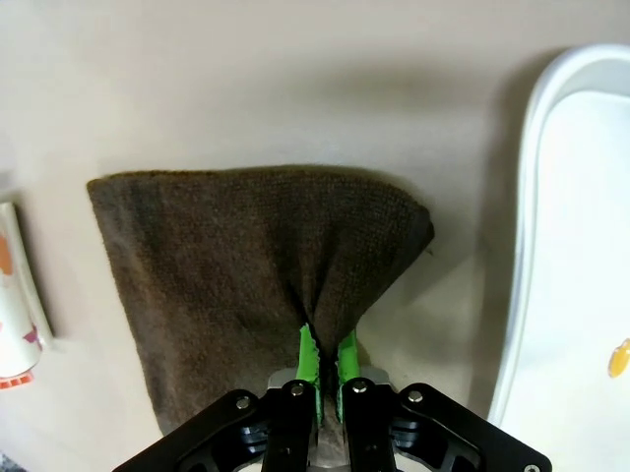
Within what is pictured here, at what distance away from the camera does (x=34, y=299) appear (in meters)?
0.189

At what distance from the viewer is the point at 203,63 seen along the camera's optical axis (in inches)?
5.20

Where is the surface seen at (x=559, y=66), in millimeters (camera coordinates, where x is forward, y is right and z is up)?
(87, 78, 58)

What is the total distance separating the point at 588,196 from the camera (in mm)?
119

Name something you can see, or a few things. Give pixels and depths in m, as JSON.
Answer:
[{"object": "cloth", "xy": [227, 265], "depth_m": 0.152}]

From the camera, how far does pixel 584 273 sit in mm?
128

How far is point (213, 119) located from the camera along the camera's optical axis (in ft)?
0.456

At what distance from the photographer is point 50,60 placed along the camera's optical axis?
14.3 centimetres

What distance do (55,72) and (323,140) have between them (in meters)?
0.159

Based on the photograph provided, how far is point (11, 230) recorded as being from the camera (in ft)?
0.563

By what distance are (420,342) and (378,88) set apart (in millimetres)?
109

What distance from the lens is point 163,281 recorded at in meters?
0.162

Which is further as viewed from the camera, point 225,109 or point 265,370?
point 265,370

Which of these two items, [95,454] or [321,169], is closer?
[321,169]

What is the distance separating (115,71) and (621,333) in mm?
283

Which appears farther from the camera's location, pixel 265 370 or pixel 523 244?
pixel 265 370

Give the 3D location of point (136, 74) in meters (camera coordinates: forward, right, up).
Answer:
(0.138, -0.084, 0.079)

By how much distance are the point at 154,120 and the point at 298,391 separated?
0.421 feet
